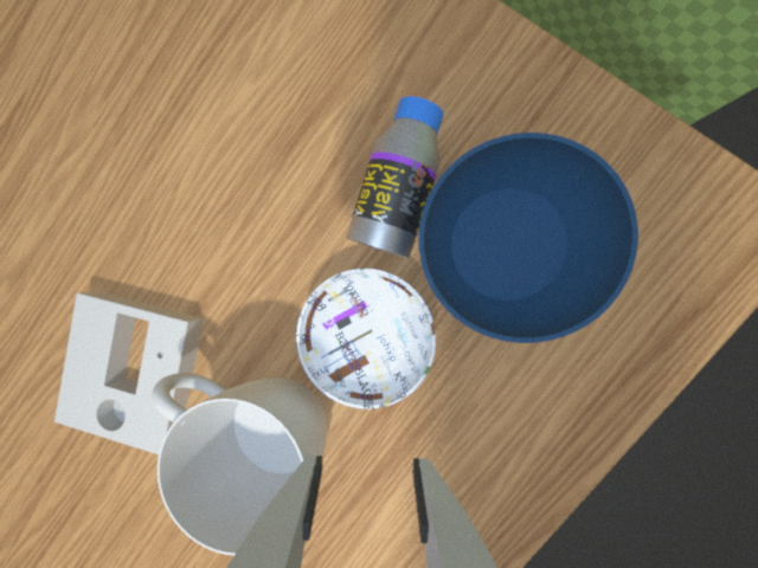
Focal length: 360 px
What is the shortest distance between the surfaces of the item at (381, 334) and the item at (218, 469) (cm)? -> 1.1cm
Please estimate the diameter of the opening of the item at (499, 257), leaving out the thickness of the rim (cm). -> 11.2cm
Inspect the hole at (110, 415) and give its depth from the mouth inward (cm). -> 1.6cm
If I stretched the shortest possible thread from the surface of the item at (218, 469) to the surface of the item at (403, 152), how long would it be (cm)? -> 10.7cm
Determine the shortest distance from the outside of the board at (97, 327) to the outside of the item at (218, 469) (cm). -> 1.3cm
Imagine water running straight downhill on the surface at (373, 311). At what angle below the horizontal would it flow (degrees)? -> 0°
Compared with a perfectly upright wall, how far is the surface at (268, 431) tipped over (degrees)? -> 90°
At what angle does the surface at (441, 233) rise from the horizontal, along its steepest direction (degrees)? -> 55°
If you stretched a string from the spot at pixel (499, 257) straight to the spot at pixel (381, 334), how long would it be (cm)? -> 9.7cm
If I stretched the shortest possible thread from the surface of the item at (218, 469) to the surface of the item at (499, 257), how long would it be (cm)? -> 10.9cm
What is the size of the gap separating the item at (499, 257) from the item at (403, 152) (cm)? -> 0.5cm
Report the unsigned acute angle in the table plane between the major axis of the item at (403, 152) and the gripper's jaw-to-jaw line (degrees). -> 74°
